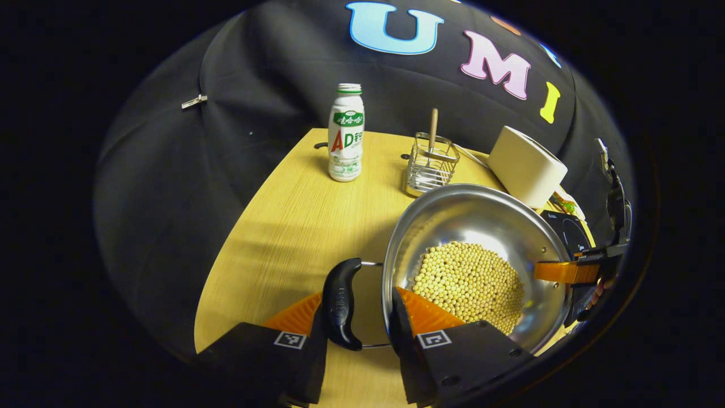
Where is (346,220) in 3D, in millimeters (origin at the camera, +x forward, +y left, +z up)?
(273, 22, -22)

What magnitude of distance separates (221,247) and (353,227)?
618mm

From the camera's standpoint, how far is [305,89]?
449mm

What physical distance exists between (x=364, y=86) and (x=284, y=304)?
0.66m

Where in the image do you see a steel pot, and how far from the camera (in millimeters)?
[481, 226], 220 millimeters

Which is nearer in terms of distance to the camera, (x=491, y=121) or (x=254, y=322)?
(x=254, y=322)

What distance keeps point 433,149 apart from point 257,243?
35.3 cm

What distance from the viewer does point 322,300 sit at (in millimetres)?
106

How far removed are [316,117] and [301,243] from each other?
1.670 feet

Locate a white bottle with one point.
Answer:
(346, 133)

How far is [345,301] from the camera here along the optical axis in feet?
0.34

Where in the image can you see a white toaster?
(527, 164)

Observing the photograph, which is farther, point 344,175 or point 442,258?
point 344,175

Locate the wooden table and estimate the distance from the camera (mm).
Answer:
[294, 226], 248 mm

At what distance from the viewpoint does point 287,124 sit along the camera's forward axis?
53.8 cm

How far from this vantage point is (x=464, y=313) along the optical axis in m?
0.14

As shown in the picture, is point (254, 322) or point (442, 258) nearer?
point (254, 322)

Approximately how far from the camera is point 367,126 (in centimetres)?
59.2

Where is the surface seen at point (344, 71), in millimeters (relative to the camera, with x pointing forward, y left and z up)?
(422, 53, 492)

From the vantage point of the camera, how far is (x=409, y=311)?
0.311ft

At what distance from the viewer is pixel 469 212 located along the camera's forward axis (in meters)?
0.21

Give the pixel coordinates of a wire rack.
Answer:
[430,164]
